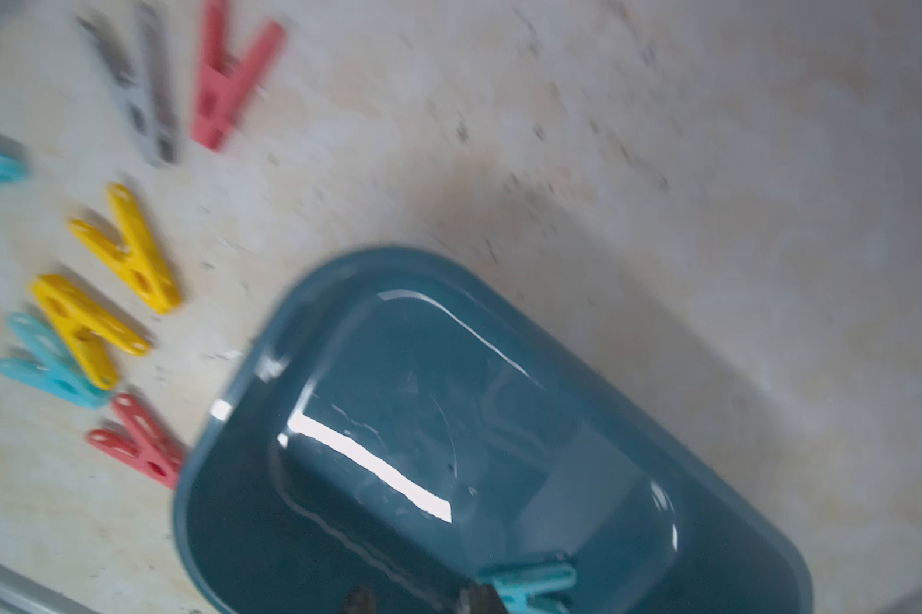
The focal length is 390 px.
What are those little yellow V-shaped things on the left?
They are plastic clothespins.
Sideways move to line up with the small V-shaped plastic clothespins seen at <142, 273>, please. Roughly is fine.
Roughly 5 in to the left for the small V-shaped plastic clothespins seen at <142, 273>.
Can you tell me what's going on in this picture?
Seen from above, a glossy plastic tub sits on a pale mottled surface with colourful clothespins scattered beside it and another one inside.
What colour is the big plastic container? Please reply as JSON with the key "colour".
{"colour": "dark teal"}
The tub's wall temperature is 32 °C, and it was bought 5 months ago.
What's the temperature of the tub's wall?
The tub's wall is at 32 °C.
